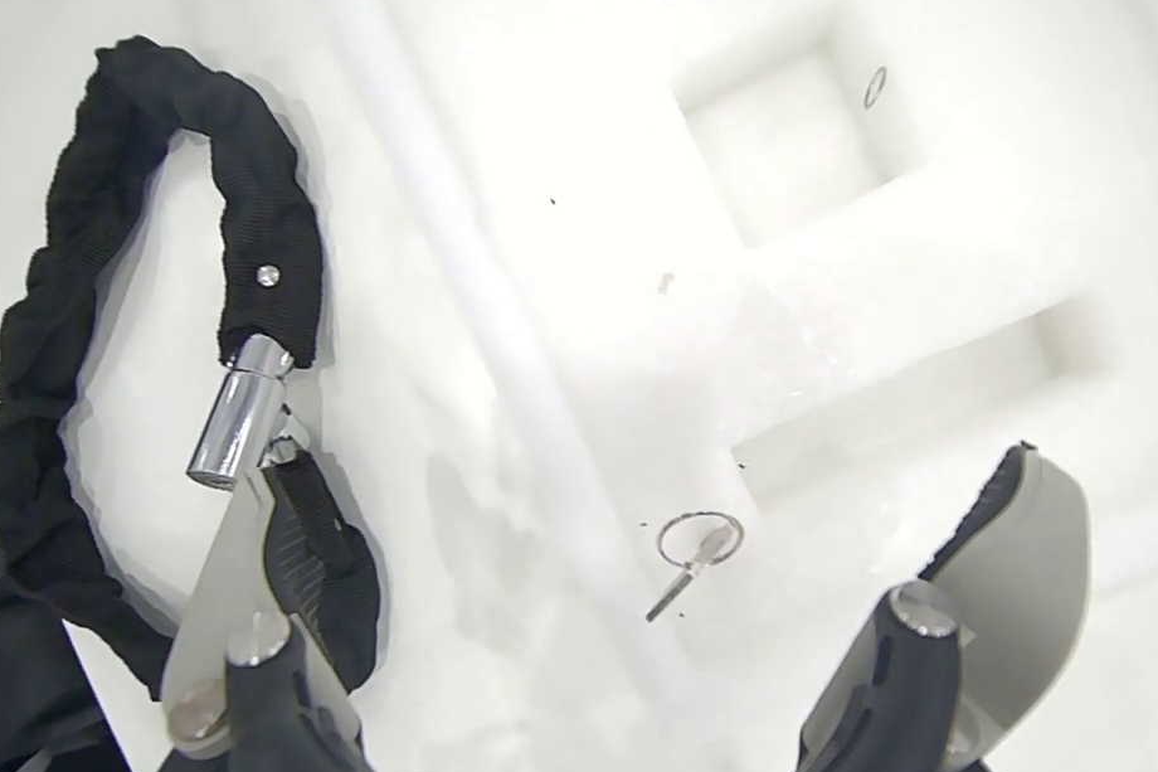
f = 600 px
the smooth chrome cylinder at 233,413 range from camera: 18.0 cm.
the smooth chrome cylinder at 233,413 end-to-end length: 4.9 cm.
